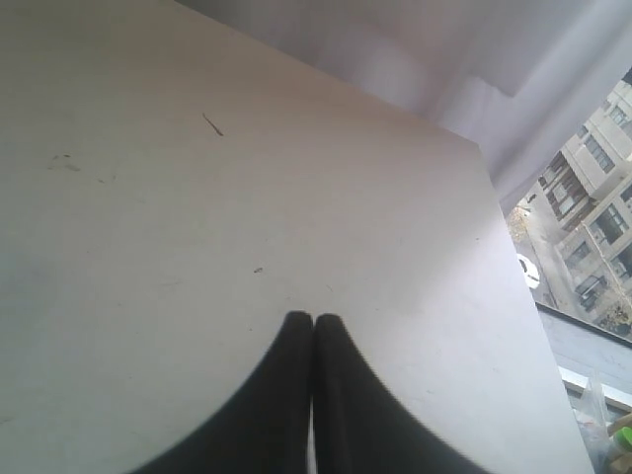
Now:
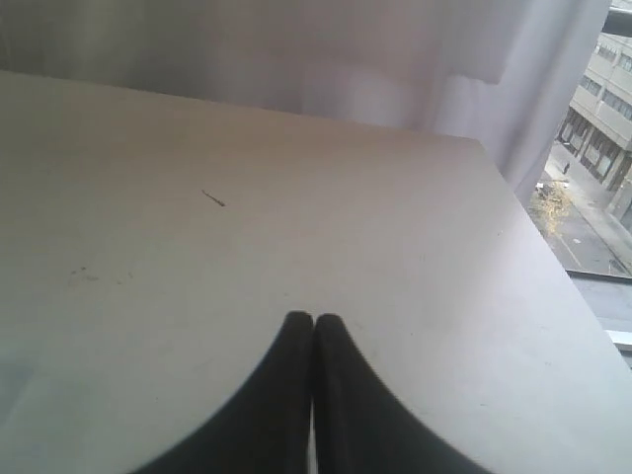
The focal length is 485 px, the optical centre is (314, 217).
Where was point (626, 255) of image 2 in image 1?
[560, 292]
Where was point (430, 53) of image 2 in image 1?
[458, 46]
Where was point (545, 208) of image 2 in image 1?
hidden
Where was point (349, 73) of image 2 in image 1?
[374, 41]
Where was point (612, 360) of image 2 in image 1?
[553, 384]
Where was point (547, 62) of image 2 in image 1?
[564, 90]
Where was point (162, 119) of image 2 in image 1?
[176, 28]
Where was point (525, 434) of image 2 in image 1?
[463, 431]
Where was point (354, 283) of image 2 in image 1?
[335, 249]
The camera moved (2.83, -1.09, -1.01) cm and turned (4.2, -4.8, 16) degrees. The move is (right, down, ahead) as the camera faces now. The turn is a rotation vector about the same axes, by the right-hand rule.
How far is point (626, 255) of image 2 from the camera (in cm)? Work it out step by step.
Match in image 1: (560, 292)
Lens distortion: small
Corrected for the turn = (560, 292) rotated by (-4.2, 4.8, -16) degrees = (633, 252)
Disparity in x = 633 - 626 = 7 px, too small to triangulate
Depth ≈ 219.3 cm
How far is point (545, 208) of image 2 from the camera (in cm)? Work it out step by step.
Match in image 1: hidden, so can't triangulate
Depth ≈ 240.4 cm
